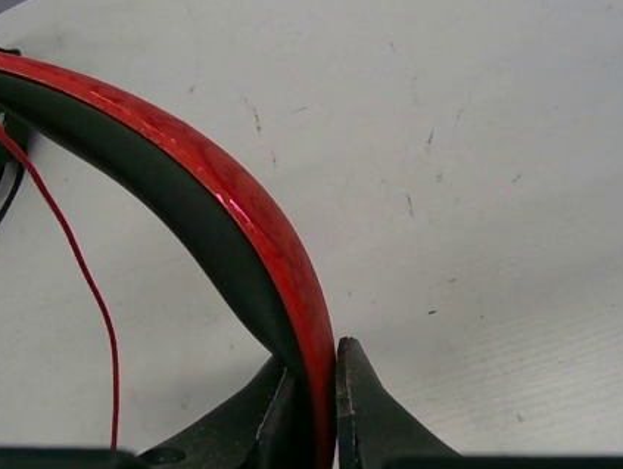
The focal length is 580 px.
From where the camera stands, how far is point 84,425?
38.2cm

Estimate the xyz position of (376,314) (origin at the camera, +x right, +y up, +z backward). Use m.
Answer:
(0.038, -0.047, -0.334)

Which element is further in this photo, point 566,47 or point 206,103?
point 206,103

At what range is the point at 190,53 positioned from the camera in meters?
0.47

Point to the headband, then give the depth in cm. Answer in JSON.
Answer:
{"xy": [206, 148], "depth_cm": 11.9}

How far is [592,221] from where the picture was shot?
1.005 feet

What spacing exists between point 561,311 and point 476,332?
0.151ft

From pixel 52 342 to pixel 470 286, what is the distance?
297mm

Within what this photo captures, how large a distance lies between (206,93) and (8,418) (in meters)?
0.28

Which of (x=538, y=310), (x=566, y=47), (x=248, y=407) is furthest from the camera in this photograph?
(x=566, y=47)

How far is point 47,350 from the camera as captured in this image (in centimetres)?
41.7

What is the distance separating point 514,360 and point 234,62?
0.975 ft

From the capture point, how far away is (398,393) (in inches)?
12.29

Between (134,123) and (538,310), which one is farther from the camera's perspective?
(538,310)

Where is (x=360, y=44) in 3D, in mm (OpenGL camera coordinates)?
(34, 130, -411)

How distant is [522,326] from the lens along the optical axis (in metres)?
0.30

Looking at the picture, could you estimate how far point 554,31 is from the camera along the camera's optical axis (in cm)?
35.8

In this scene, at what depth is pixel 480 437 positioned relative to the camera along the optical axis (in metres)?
0.29
